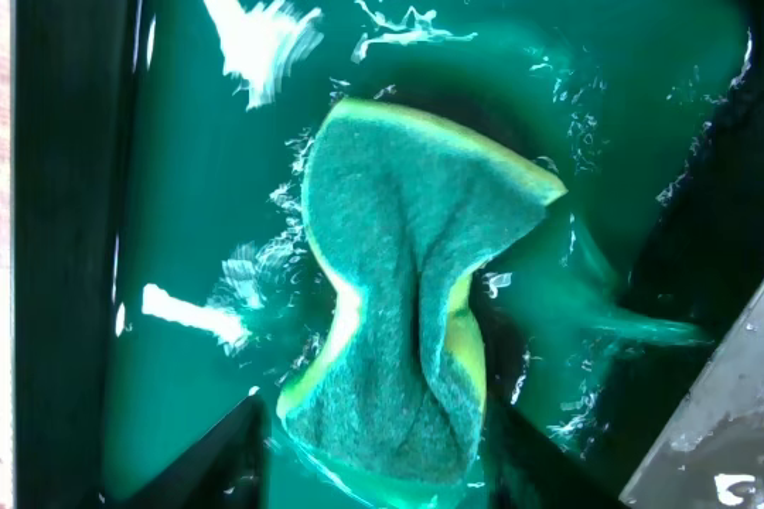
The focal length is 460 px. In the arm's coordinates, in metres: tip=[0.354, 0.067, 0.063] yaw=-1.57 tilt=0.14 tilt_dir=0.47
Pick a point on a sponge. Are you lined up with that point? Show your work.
Sponge: at (422, 197)
Spot straight below the gripper: (382, 332)
Error right in the image ~ 0.009 m
Error up in the image ~ 0.040 m
Image right, in the arm's axes = (cos(yaw), sin(yaw)) = (cos(-1.57), sin(-1.57)) = (0.001, -1.000)
Image up, in the arm's axes = (-sin(yaw), cos(yaw)) = (1.000, 0.001)
Move = error right * image right + error up * image up = 0.009 * (0.001, -1.000) + 0.040 * (1.000, 0.001) = (0.040, -0.009) m
New position = tip + move = (0.354, 0.067) + (0.040, -0.009) = (0.394, 0.058) m
Distance to move = sqrt(0.040**2 + (-0.009)**2) = 0.041 m
Lined up (within 0.02 m)? 0.041 >= 0.02, so no
